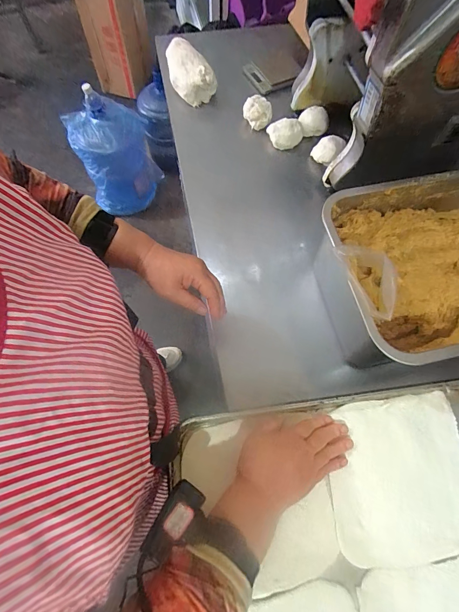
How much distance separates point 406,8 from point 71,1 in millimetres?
2581

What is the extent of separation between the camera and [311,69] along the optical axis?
636 millimetres

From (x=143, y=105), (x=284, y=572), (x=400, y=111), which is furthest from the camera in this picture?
(x=143, y=105)

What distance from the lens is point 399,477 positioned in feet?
1.353

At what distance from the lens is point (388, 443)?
0.427m

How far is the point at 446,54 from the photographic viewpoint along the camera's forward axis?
40.2 centimetres

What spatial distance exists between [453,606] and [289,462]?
0.248 metres

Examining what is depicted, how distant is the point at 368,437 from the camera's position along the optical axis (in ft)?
1.404

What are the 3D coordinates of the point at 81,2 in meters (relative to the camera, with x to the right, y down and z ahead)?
(-0.691, -1.419, 1.481)

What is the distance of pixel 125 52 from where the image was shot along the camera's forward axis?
5.220 feet

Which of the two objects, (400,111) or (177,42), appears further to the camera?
(177,42)

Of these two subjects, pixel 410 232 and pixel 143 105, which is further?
pixel 143 105

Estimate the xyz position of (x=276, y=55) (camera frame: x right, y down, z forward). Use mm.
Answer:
(123, -660, 833)

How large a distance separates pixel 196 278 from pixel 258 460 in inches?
9.12

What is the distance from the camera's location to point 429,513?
15.68 inches

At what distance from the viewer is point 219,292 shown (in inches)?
17.44

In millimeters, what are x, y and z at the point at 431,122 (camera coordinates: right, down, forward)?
(319, -290, 501)

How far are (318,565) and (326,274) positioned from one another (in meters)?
0.425

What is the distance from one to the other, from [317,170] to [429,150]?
204 millimetres

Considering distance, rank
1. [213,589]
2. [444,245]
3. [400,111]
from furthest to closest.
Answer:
1. [444,245]
2. [400,111]
3. [213,589]

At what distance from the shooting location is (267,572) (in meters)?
0.362

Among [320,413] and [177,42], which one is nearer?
[320,413]

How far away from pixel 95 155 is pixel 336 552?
4.752 ft
